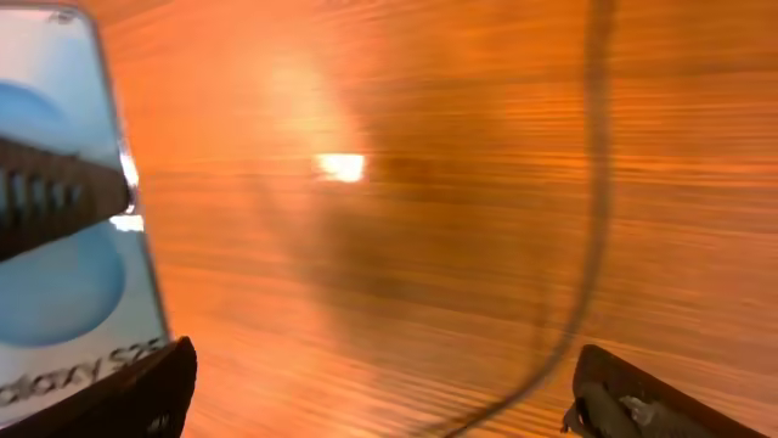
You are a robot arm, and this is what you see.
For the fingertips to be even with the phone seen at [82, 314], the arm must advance 1.8 in.
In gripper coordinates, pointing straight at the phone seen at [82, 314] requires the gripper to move down.
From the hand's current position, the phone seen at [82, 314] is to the left.
